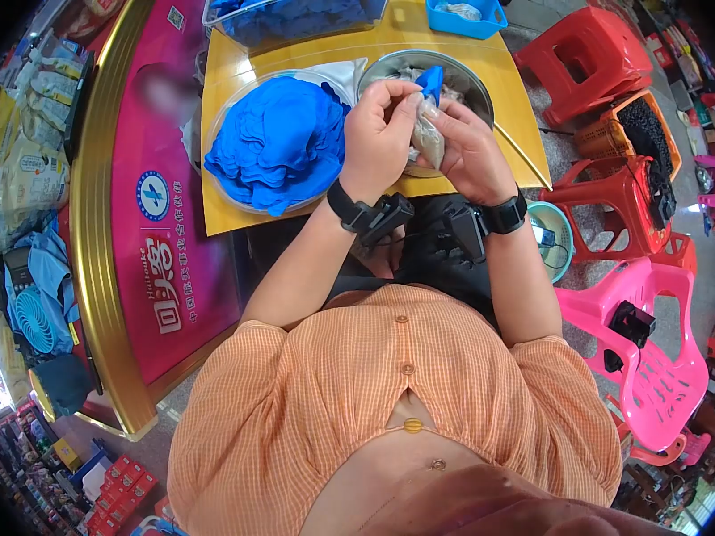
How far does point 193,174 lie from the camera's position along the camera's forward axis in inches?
18.60

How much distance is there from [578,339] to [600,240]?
436mm

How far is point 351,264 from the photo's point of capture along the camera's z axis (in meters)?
0.55

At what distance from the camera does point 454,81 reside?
0.34 meters

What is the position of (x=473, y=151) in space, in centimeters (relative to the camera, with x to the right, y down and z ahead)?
(11.1, -11.3, 23.0)

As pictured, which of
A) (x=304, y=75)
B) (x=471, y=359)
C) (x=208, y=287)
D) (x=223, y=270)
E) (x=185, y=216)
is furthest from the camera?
(x=223, y=270)

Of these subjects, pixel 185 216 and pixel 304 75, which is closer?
pixel 304 75

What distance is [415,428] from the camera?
0.623 feet

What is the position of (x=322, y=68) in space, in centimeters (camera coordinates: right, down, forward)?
(-5.8, -32.5, 35.7)

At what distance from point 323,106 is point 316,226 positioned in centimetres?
21.0

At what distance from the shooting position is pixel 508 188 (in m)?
0.24

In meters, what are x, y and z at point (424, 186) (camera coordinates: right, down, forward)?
(0.100, -0.121, 0.387)

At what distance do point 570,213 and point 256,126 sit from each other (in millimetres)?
935

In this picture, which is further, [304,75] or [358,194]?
[304,75]

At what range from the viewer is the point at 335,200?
273mm

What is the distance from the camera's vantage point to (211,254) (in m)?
0.54

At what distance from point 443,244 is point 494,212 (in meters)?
0.18

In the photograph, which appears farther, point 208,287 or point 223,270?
point 223,270

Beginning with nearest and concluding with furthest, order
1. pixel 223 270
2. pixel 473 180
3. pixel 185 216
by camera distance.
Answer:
pixel 473 180 → pixel 185 216 → pixel 223 270

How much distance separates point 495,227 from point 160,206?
0.51 m

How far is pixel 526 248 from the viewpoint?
0.27 m

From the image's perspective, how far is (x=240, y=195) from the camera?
362 mm

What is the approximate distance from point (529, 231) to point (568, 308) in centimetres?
63.0
